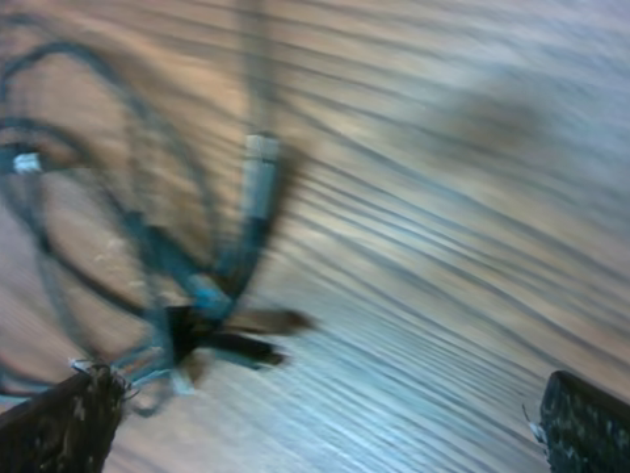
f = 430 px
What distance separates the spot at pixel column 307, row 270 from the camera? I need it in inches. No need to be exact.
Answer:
6 in
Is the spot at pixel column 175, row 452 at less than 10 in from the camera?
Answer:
Yep
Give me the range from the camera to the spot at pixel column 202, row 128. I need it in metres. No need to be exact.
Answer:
0.16 m
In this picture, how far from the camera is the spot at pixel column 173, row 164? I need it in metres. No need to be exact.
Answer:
0.17 m
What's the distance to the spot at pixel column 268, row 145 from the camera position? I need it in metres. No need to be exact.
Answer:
0.15 m
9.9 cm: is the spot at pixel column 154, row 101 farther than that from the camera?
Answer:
Yep
